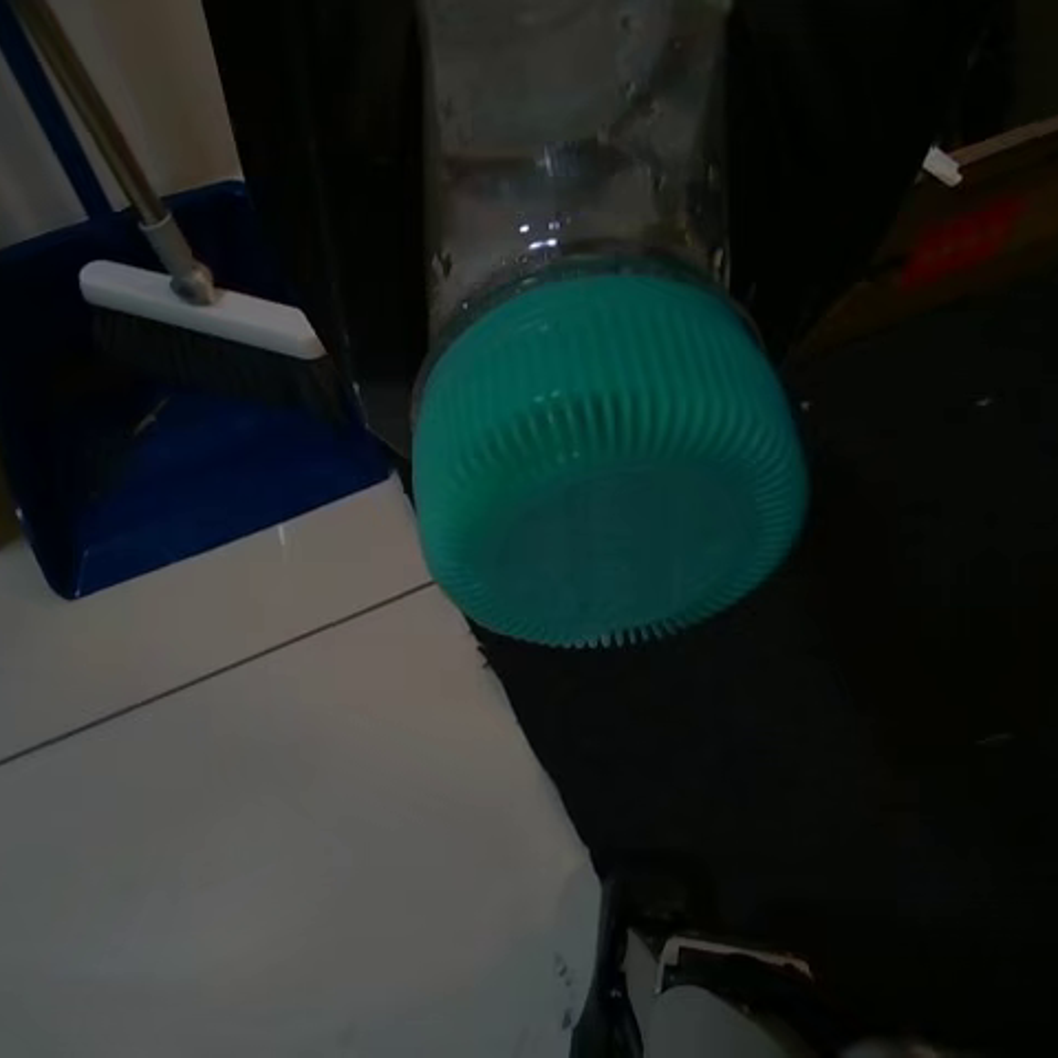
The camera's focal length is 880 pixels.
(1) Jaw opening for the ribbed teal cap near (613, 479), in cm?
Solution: 2.9
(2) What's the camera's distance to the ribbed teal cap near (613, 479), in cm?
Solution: 6.1
